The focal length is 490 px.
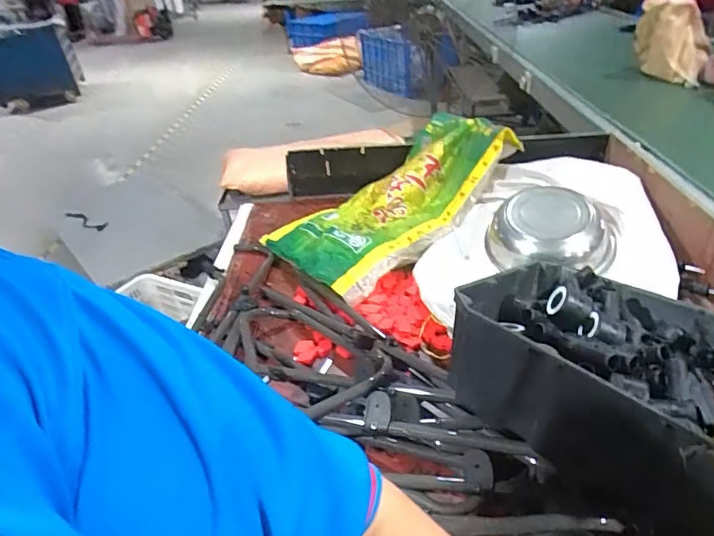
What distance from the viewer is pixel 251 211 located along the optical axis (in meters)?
1.816

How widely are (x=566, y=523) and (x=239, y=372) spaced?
1.692 ft

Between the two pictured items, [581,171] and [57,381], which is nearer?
[57,381]

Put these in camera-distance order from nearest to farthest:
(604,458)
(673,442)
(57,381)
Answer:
(57,381)
(673,442)
(604,458)

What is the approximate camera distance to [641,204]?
1.281m

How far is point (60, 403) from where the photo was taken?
0.624ft

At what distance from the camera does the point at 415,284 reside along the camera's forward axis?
1.314m

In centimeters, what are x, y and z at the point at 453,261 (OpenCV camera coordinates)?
(26.2, -1.8, 130.4)

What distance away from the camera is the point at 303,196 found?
192.1cm

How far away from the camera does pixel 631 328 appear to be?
816mm

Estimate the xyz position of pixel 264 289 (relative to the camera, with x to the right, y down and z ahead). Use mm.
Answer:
(-258, 59, 1389)

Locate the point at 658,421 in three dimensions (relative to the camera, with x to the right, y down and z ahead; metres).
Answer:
(0.324, 0.165, 0.506)

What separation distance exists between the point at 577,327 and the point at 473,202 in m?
0.713

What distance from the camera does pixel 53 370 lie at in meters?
0.192

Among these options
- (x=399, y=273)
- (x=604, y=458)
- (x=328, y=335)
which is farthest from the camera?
(x=399, y=273)

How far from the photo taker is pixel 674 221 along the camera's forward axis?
118.8 cm

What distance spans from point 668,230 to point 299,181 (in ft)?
4.151

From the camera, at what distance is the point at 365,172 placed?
1803 millimetres

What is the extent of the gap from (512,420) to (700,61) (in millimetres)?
2303

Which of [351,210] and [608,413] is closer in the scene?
[608,413]

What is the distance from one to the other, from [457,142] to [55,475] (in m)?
1.568

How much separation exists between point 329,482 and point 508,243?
40.49 inches

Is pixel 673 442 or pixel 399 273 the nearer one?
pixel 673 442
